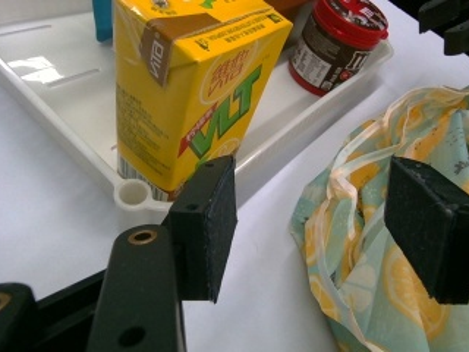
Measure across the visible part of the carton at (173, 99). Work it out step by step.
Actual size ≈ 7.1 cm
Opposite edges: (116, 99), (258, 99)
Size in pixels = 258 - 116 = 142 px
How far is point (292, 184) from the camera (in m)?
0.236
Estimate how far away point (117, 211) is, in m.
0.146
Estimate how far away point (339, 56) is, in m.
0.272
